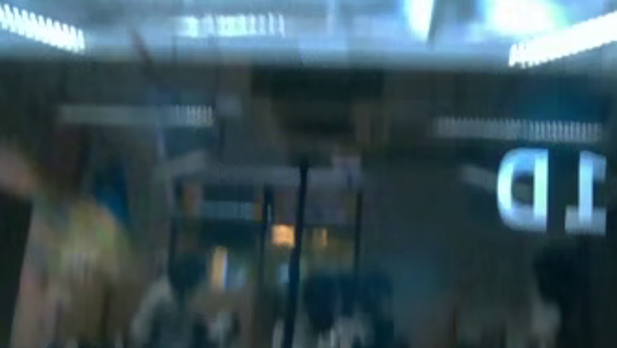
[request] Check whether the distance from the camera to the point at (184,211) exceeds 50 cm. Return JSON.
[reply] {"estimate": true}
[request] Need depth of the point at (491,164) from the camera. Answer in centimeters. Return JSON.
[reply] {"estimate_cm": 76.6}
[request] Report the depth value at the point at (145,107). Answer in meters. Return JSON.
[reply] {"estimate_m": 0.847}
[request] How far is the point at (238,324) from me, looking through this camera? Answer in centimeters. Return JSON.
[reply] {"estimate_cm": 75.1}
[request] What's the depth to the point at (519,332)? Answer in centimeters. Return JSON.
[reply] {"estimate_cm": 70.1}
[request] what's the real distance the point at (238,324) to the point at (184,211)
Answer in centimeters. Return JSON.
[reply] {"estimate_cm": 16.7}
